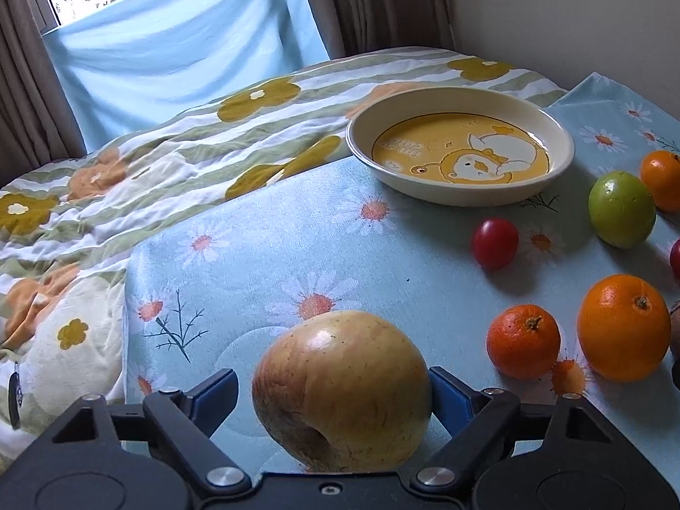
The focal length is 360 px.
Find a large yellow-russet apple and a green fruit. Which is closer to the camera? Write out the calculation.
Large yellow-russet apple: pixel (340, 390), depth ≈ 10.6 cm
Green fruit: pixel (622, 206), depth ≈ 16.6 cm
Compare the depths: 10.6 < 16.6
Closer: large yellow-russet apple
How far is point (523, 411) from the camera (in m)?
0.088
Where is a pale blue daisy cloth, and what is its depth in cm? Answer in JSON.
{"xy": [321, 240], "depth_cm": 25.4}
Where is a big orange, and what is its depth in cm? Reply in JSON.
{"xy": [624, 325], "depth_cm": 12.3}
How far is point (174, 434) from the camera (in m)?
0.074
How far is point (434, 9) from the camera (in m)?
1.084
